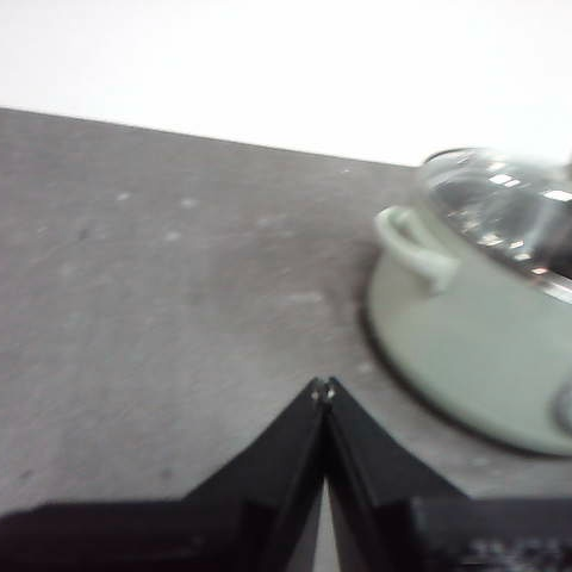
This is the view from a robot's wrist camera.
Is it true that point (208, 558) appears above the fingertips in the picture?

no

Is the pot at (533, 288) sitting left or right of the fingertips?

right

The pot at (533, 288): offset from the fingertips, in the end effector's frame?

4.8 inches to the right; 1.6 inches down; 7.1 inches forward

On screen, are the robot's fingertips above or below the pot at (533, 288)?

below

